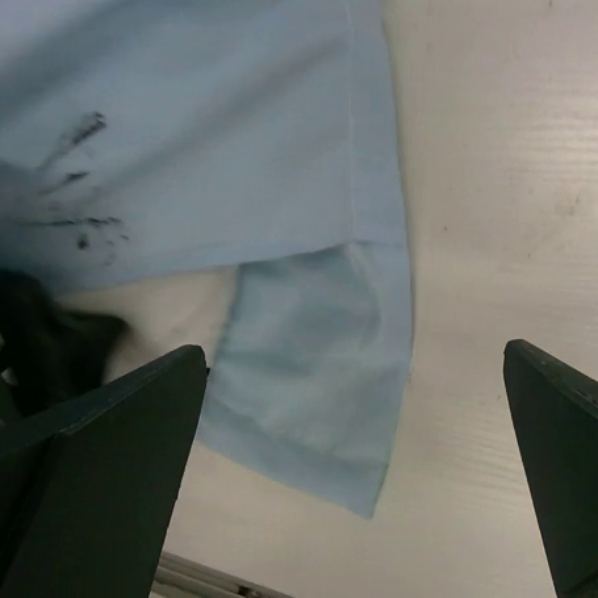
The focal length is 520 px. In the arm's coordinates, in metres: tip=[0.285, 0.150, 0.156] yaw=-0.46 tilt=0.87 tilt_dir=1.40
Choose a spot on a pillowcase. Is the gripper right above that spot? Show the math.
Pillowcase: pixel (212, 99)
Where the gripper would land: (445, 310)
Gap right in the picture: about -0.118 m
Gap up in the picture: about 0.114 m
Picture right, in the arm's axes = (cos(yaw), sin(yaw)) = (cos(-0.46), sin(-0.46)) = (0.896, -0.444)
Picture up, in the arm's axes = (-sin(yaw), cos(yaw)) = (0.444, 0.896)
Move = gap right * picture right + gap up * picture up = -0.118 * (0.896, -0.444) + 0.114 * (0.444, 0.896) = (-0.055, 0.155) m
Goal = tip + move = (0.285, 0.150) + (-0.055, 0.155) = (0.230, 0.305) m
Length of the move = sqrt((-0.055)^2 + 0.155^2) = 0.164 m
Lined up (within 0.02 m)? 0.164 >= 0.02, so no
